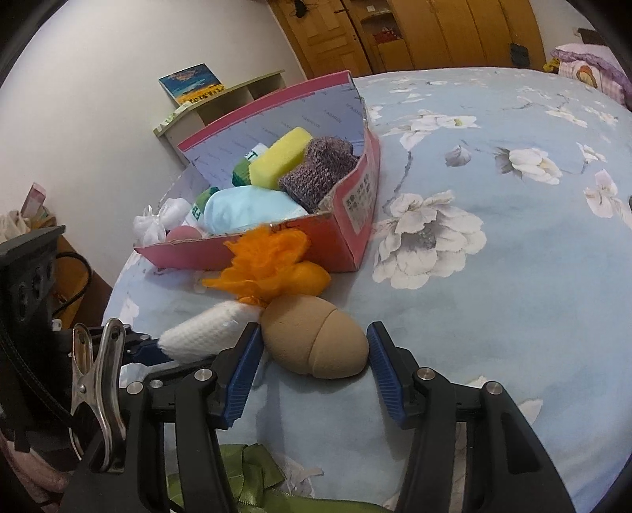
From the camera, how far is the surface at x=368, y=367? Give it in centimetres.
11.2 cm.
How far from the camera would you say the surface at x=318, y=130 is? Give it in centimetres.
23.9 cm.
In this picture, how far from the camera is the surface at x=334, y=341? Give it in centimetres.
10.7 cm.
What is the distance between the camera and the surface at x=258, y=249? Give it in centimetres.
12.4 cm.
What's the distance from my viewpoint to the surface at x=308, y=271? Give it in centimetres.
13.1 cm.
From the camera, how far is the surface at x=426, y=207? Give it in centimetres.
15.3 cm.
